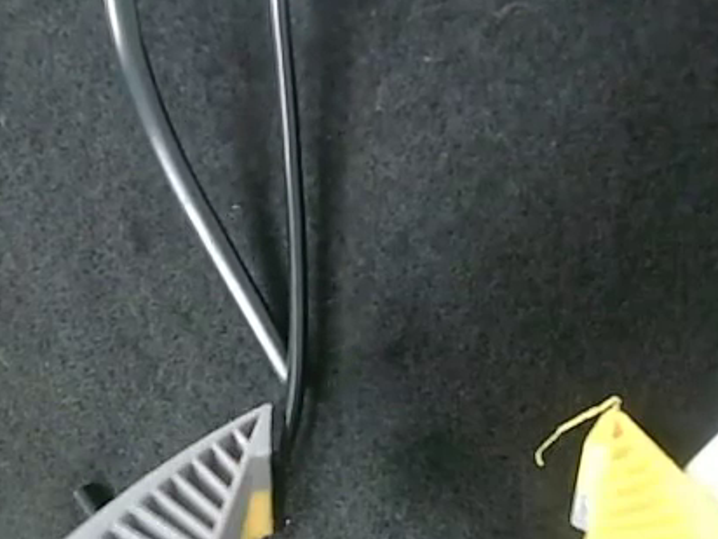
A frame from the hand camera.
> distance from the surface at <196, 119> to the surface at <562, 424>? Give it in cm.
9.1
> Please report the distance between the lens and the surface at <513, 89>. Give it in cm.
13.6
> How far is the surface at <230, 37> located from the surface at <131, 436>? Give it in cm.
8.3
> From the camera, how far is the surface at <481, 89>? Give it in cm.
13.8
